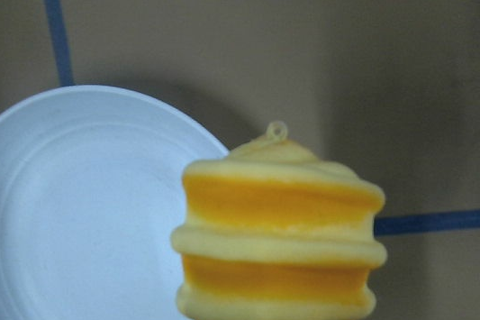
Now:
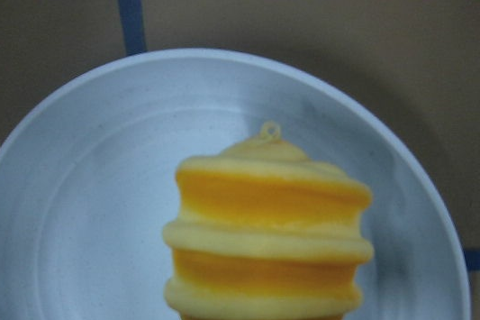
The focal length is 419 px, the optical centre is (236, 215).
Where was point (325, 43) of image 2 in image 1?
[194, 80]
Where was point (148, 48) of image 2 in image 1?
[76, 81]
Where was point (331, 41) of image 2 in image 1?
[198, 79]
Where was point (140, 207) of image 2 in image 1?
[72, 194]
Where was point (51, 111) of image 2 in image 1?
[5, 125]
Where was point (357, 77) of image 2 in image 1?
[215, 103]
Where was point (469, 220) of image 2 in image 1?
hidden
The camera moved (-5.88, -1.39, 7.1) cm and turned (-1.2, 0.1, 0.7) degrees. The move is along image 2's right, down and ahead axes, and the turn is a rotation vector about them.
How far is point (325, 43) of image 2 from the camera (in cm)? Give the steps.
In image 1: (194, 80)
Lens distortion: small
Without the rotation = (194, 80) rotated by (1.2, -0.1, -0.7) degrees = (191, 71)
Parallax in x = 191 - 325 = -134 px
Pixels from centre = 191 - 236 = -45 px
Depth = (focal length × move right - pixels from centre × move ahead) / parallax = (419 × (-5.88) - (-45) × 7.1) / (-134) = (-2463.72 - (-319.5)) / (-134) = -2144.22 / (-134) = 16.0 cm
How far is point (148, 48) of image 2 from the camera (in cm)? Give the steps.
In image 1: (76, 81)
Lens distortion: small
Without the rotation = (76, 81) rotated by (1.2, -0.1, -0.7) degrees = (72, 73)
Parallax in x = 72 - 148 = -76 px
Pixels from centre = 72 - 236 = -164 px
Depth = (focal length × move right - pixels from centre × move ahead) / parallax = (419 × (-5.88) - (-164) × 7.1) / (-76) = (-2463.72 - (-1164.4)) / (-76) = -1299.32 / (-76) = 17.1 cm
